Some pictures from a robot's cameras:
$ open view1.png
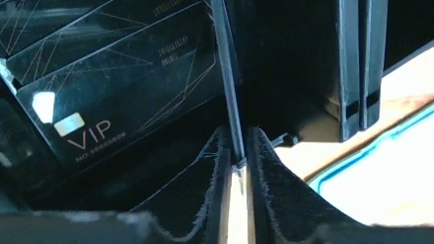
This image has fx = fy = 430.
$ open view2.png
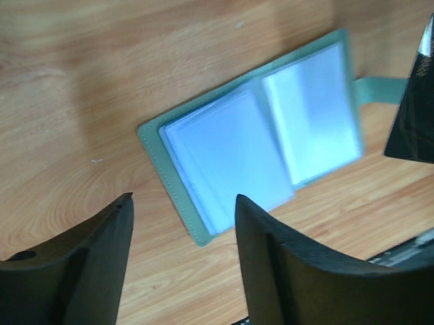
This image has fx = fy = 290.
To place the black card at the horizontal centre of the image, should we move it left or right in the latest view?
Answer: Left
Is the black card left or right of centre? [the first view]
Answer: Left
